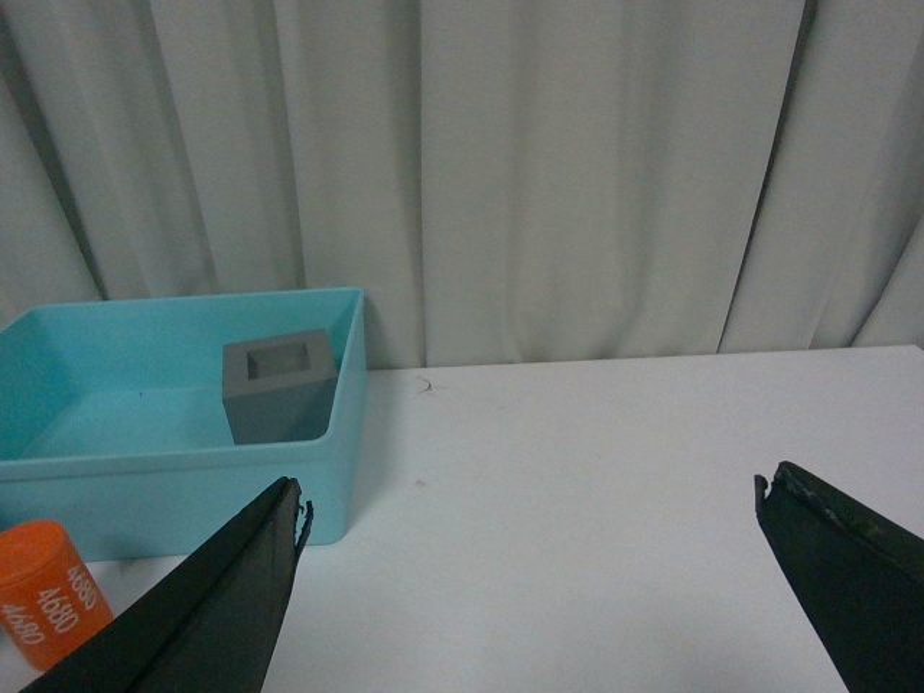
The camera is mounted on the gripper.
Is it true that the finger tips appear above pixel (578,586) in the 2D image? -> Yep
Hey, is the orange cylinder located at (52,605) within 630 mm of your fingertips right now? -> Yep
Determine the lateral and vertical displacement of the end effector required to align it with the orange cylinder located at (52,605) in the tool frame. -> Left 237 mm and down 210 mm
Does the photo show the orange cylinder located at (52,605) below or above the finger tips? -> Below
